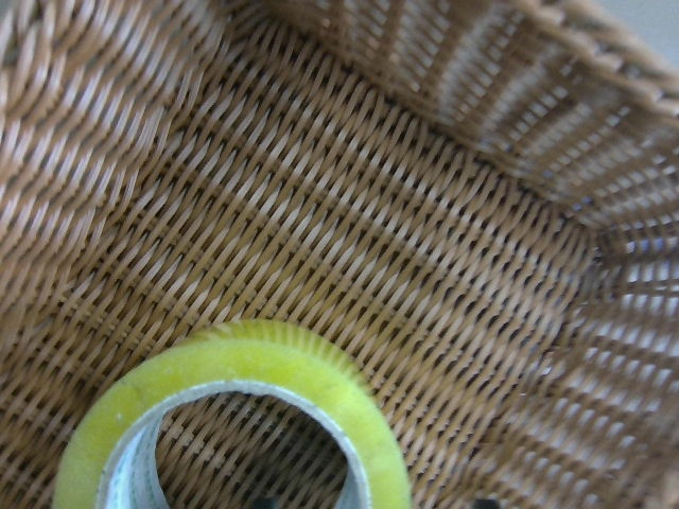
Query: Point 77,151 closer than 27 cm to the lens?
Result: Yes.
Query: camera to point 617,86 distance pls
In centimetres, please. Leave out the unit.
Result: 14.6
Query: Given 37 cm, is point 439,17 nearer the camera than that?
Result: Yes.
Query: Which is farther from the spot the photo was taken from, point 166,235 or point 316,415?
Result: point 166,235
Query: I need the actual distance from point 439,17 to point 316,415, not the on-screen one. In centimetres, please. Leave out the unit.
Result: 13.0
Query: how far between point 617,86 and point 166,235
In centimetres, please. Leave out the unit.
Result: 16.2
Query: Say the depth of point 397,456. In centimetres, please. Leave out the unit.
Result: 15.2
Query: Checking: how far is point 433,345 from my camera right now? In centimetres, please. Leave out the unit.
Result: 20.2
